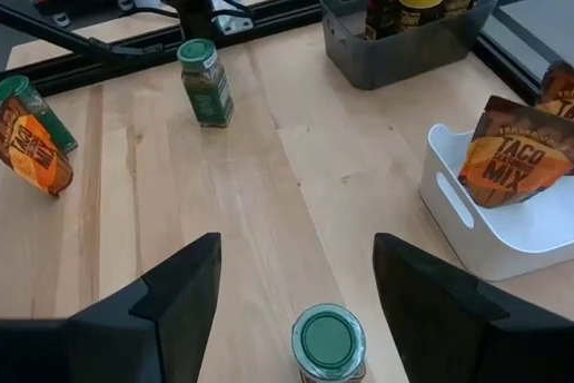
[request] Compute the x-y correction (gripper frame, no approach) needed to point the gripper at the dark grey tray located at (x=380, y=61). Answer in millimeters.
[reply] 135 right / 40 up
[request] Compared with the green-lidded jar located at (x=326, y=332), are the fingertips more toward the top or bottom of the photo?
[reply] Top.
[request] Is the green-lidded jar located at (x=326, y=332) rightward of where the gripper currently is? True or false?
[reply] True.
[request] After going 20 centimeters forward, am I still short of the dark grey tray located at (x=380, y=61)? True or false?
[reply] True.
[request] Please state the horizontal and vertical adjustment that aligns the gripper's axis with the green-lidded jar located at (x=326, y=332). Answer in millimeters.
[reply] 28 right / 107 down
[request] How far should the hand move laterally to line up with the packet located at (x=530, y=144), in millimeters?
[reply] 210 right
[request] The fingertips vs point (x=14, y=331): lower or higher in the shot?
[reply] Higher.
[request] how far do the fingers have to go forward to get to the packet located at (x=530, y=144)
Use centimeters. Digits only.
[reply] 19.3
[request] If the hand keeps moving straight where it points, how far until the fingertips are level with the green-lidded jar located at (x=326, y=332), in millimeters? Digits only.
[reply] 79
